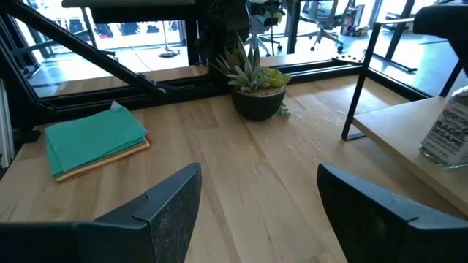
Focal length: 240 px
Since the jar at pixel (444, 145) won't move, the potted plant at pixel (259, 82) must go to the right in the image to meet it.
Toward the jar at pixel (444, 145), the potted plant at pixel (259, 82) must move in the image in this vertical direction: down.
